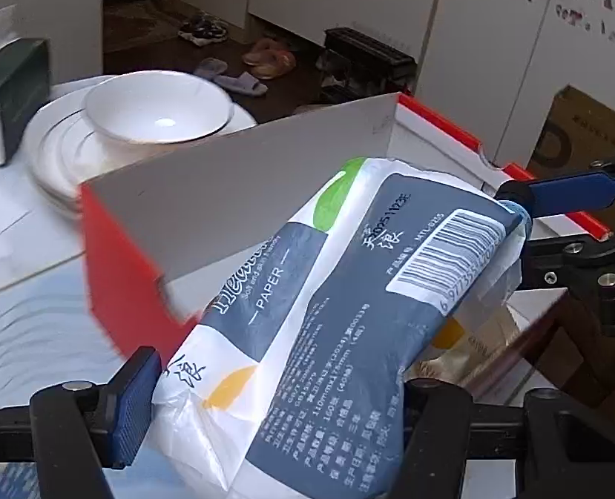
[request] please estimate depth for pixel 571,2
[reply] approx. 60.3 inches
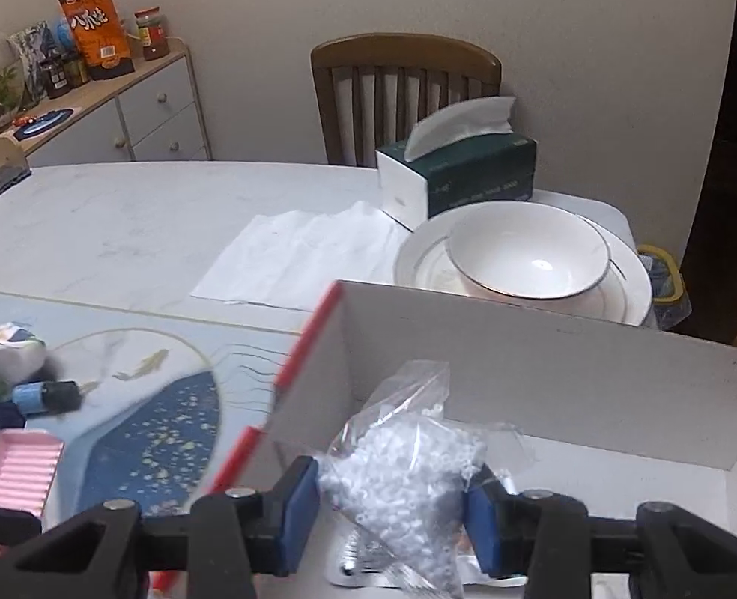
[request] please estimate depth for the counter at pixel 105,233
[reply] approx. 25.1 inches
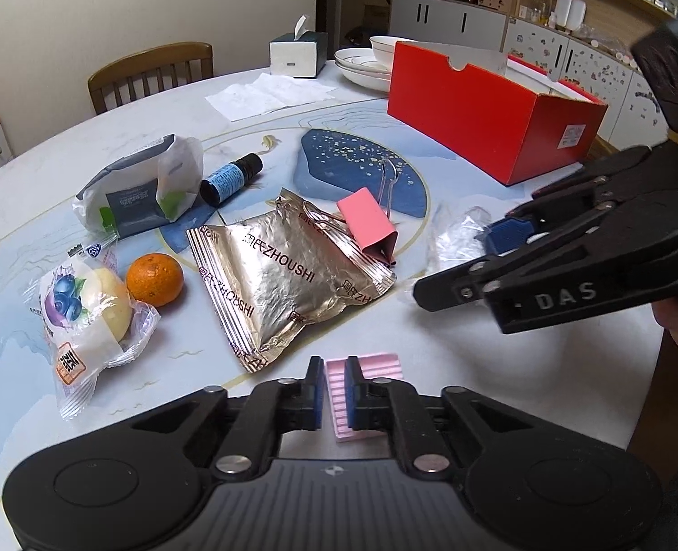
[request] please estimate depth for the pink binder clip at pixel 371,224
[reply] approx. 8.5 inches
